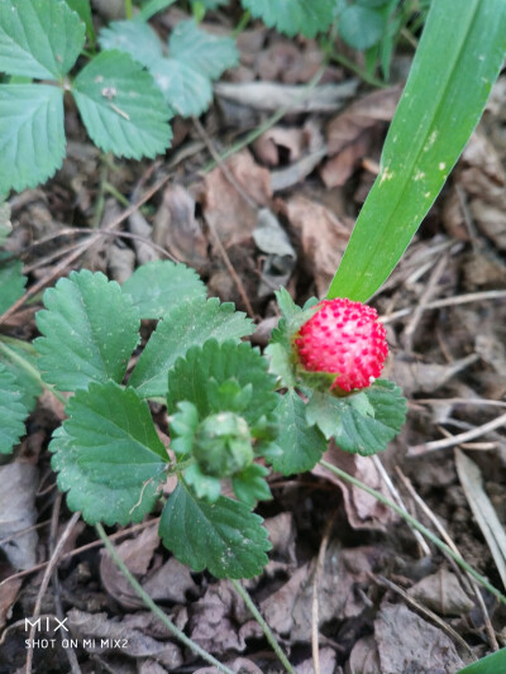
the green leaf near x=109, y=455 observed depth:
0.12 m.
depth to the mock strawberry fruit near x=343, y=344:
0.12 m.
the green unripe fruit near x=223, y=445 depth estimate:
0.11 m.
distance from the green leaf near x=109, y=455 to the dry brown leaf near x=316, y=237:
0.07 m.
distance between the mock strawberry fruit near x=343, y=344 and the green unripe fruit near x=223, y=445:
0.02 m.
depth to the dry brown leaf near x=316, y=237:
0.17 m.
viewer distance to the spot at pixel x=314, y=344:
0.12 m.
the spot at pixel x=252, y=290 depth (from camera):
0.16 m.
